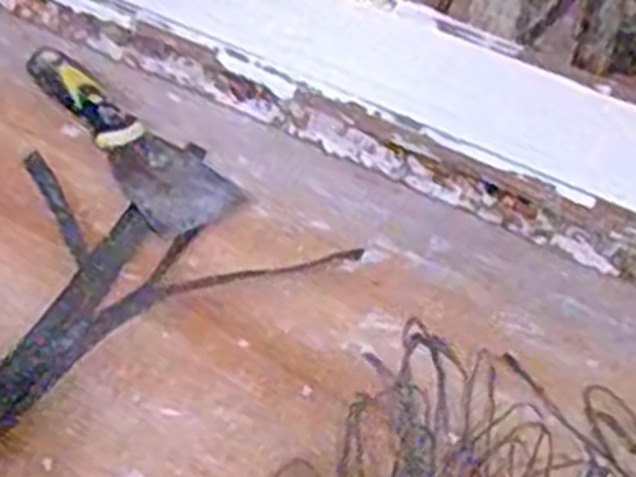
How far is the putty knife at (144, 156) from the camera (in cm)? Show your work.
Edge pixels: (36, 50), (212, 225)
Actual size across the view ≈ 15.1 cm
Size in pixels = √((212 - 36)² + (225 - 50)²) = 248 px
Focal length ≈ 1040 px
Distance = focal length × actual size / size in pixels = 1040 × 15.1 / 248 = 63.3 cm
